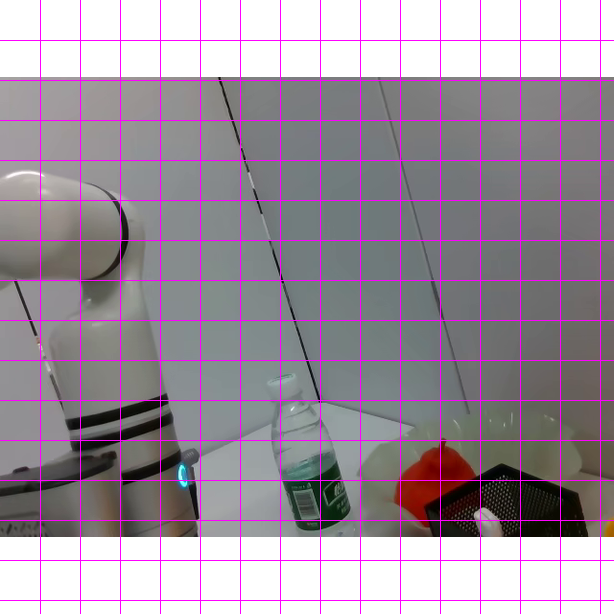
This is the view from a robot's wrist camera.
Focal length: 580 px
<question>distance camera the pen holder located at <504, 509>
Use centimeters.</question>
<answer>42.5 centimeters</answer>
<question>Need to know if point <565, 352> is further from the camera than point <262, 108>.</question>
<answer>Nope</answer>
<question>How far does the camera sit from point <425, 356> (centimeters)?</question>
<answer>75.6 centimeters</answer>
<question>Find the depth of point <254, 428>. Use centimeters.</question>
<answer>102.7 centimeters</answer>
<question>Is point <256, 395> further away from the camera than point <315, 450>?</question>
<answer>Yep</answer>
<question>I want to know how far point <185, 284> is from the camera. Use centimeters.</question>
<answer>96.7 centimeters</answer>
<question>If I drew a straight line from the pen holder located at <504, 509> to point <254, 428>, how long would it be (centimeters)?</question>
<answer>65.3 centimeters</answer>
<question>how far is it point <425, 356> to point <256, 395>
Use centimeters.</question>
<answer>37.9 centimeters</answer>
